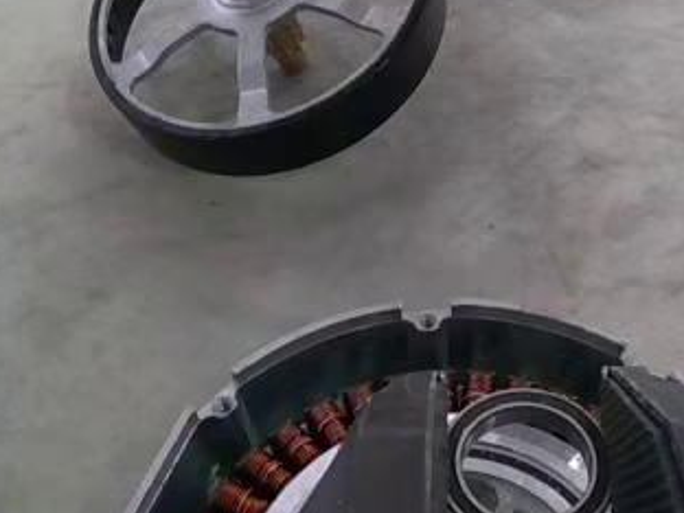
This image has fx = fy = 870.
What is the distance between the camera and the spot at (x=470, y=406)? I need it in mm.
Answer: 120 millimetres
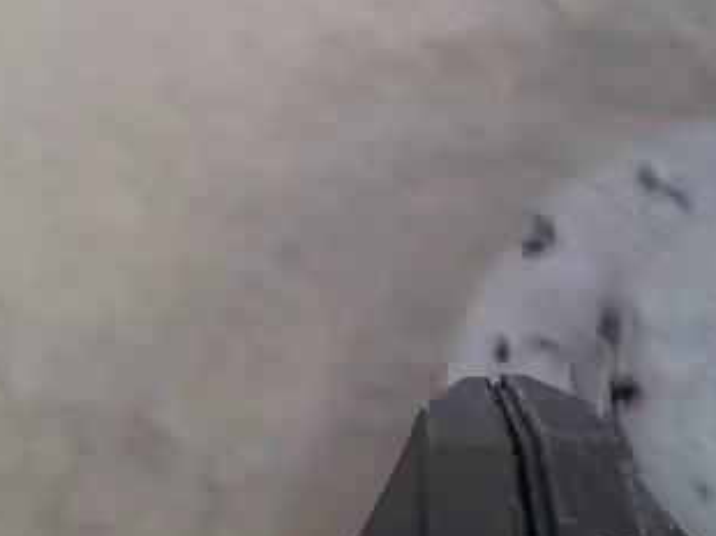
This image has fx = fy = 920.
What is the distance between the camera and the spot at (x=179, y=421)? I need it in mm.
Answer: 138 millimetres
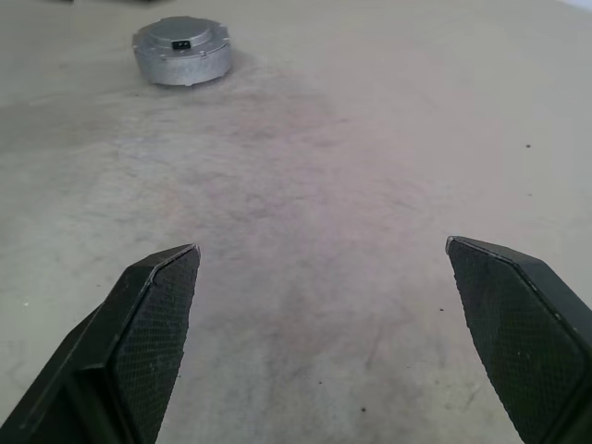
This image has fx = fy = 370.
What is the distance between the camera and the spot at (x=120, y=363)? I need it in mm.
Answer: 60 millimetres
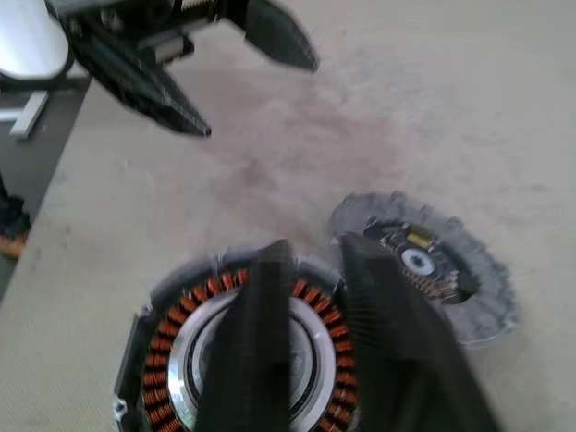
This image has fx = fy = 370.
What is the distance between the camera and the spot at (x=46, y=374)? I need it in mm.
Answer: 148 millimetres
